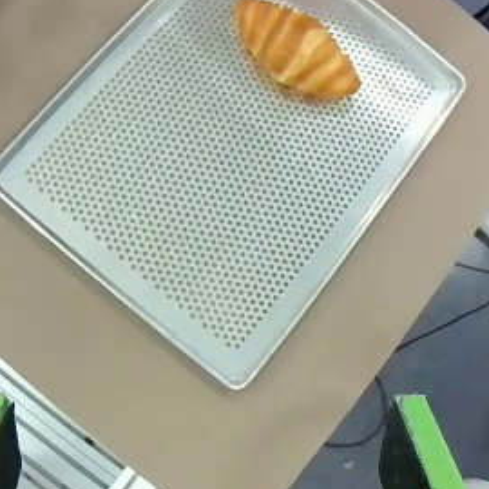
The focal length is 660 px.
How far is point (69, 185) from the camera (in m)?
0.60
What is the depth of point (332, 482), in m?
1.46
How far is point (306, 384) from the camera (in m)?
0.59
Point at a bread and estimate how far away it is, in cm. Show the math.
Pixel: (292, 44)
Edges: (269, 73), (319, 23)
Size in pixels = √((319 - 269)² + (73 - 23)²) = 71 px
True size ≈ 6.9 cm
Depth = focal length × true size / size in pixels = 660 × 6.9 / 71 = 64.1 cm
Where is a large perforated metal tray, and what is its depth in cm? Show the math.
Pixel: (210, 194)
Edges: (114, 38), (355, 240)
Size in pixels = √((355 - 114)² + (240 - 38)²) = 314 px
True size ≈ 30.8 cm
Depth = focal length × true size / size in pixels = 660 × 30.8 / 314 = 64.7 cm
